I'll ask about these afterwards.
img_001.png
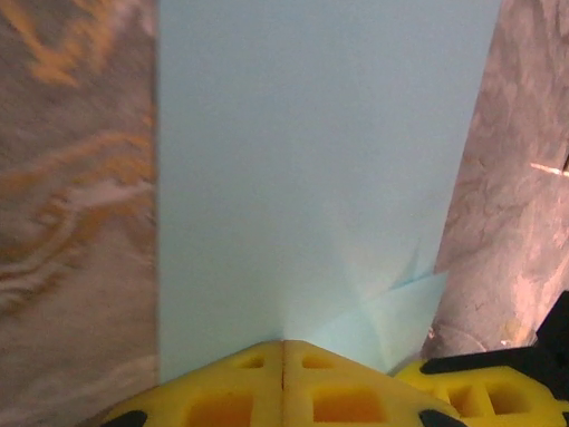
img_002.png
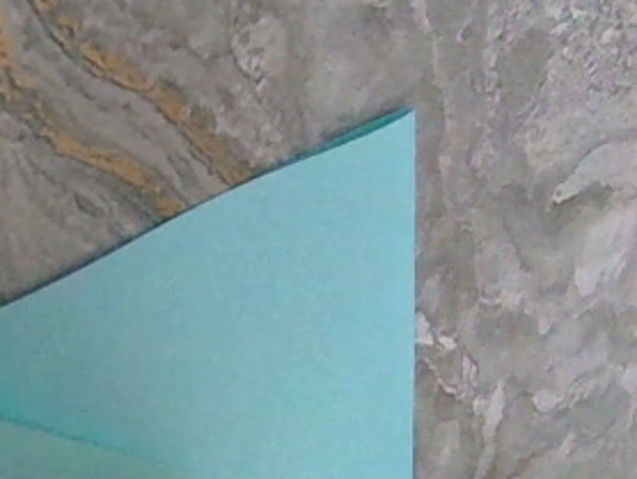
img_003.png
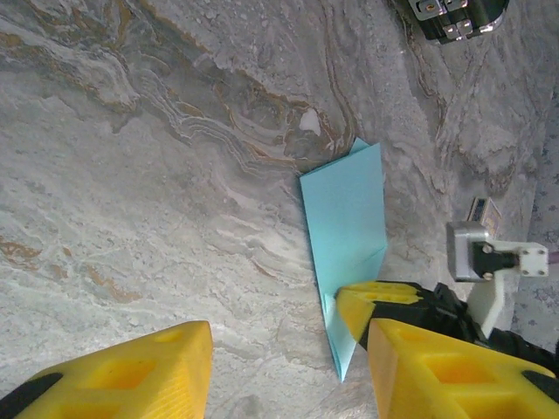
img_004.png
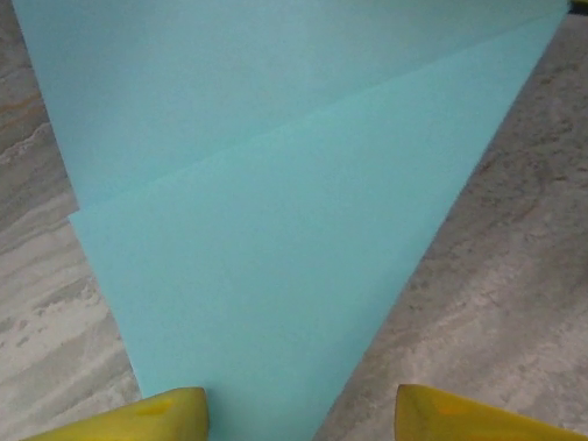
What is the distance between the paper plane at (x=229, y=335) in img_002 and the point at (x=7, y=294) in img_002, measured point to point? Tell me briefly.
Around 25 mm, point to point.
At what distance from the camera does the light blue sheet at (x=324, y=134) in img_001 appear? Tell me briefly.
Depth: 81 mm.
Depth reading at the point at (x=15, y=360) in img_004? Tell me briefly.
About 111 mm.
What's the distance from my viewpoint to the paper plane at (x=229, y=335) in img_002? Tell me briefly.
Close to 85 mm.
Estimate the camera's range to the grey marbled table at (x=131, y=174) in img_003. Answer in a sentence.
I'd estimate 178 mm.
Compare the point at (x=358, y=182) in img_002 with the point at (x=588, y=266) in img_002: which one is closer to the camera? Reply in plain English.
The point at (x=358, y=182) in img_002, by the look of it.
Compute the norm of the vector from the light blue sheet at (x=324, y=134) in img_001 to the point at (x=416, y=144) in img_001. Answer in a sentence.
I get 39 mm.
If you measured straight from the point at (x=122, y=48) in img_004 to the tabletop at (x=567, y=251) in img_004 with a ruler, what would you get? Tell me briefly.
Close to 128 mm.
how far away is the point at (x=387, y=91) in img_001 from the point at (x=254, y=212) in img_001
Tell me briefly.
Roughly 41 mm in a straight line.
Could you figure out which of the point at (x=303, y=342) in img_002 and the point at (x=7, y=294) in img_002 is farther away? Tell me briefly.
Farther: the point at (x=303, y=342) in img_002
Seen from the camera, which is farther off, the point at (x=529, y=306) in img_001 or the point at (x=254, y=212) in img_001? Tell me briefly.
the point at (x=529, y=306) in img_001
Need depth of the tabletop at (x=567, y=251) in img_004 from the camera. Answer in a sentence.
I'd say 125 mm.
